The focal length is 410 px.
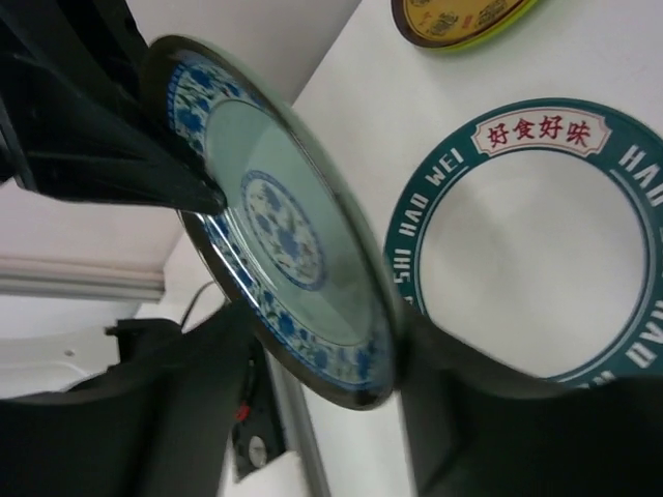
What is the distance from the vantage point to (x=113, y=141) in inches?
6.66

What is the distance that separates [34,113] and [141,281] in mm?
617

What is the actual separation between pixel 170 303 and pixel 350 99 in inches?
19.36

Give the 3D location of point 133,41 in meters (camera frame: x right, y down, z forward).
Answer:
(-0.085, -0.089, 0.171)

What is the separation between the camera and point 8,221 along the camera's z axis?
1.851 feet

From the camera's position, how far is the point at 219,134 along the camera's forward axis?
0.159m

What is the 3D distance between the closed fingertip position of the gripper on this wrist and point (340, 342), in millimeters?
33

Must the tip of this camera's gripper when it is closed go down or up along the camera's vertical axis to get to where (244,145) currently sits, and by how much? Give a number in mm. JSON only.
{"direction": "up", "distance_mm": 58}

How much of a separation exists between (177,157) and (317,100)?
11.58 inches

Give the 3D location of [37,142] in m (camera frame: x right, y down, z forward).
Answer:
(-0.122, -0.045, 0.166)

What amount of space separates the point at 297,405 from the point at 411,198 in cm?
23.0

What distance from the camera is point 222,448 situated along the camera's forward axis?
4.35 inches

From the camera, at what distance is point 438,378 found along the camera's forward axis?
0.079m

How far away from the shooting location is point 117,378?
0.078 m

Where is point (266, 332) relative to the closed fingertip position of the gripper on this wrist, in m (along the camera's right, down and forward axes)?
(-0.029, 0.022, 0.058)

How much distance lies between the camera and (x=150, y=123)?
6.62 inches

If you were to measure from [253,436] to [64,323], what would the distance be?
0.498 metres

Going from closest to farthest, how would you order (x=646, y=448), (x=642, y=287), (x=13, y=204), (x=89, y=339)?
1. (x=646, y=448)
2. (x=642, y=287)
3. (x=89, y=339)
4. (x=13, y=204)

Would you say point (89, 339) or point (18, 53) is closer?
point (18, 53)

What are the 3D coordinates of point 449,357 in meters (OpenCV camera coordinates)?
(0.025, 0.023, 0.087)

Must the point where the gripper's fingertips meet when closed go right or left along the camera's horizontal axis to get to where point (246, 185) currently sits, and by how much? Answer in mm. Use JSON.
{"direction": "left", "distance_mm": 31}

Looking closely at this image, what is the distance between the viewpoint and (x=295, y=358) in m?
0.200

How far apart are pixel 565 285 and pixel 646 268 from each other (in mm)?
37

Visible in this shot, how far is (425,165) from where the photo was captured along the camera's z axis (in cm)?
28.1

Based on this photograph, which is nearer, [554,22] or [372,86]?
[554,22]

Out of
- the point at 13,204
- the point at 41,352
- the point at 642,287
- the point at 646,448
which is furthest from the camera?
the point at 13,204

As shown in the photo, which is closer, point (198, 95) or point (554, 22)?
point (198, 95)
